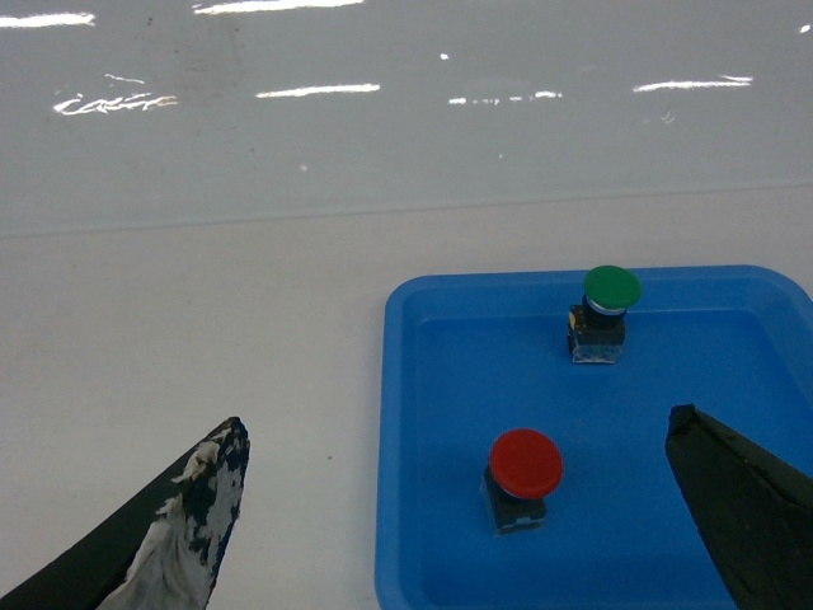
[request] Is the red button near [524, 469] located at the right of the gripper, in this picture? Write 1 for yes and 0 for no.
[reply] 1
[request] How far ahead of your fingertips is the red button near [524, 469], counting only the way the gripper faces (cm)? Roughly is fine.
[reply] 11 cm forward.
